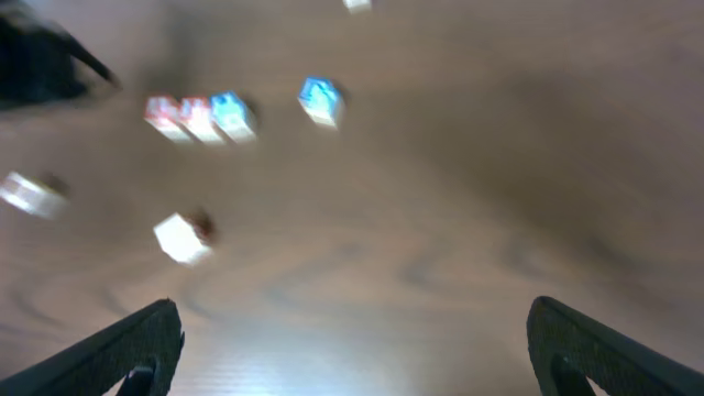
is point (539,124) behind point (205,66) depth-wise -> no
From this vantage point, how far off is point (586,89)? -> ~37.5 cm
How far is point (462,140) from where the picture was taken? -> ~38.0 cm
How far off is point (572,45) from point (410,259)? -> ~30.0 cm
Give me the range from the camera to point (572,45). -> ~39.3 cm
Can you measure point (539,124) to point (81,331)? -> ~53.8 cm
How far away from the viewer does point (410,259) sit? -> ~35.1 cm
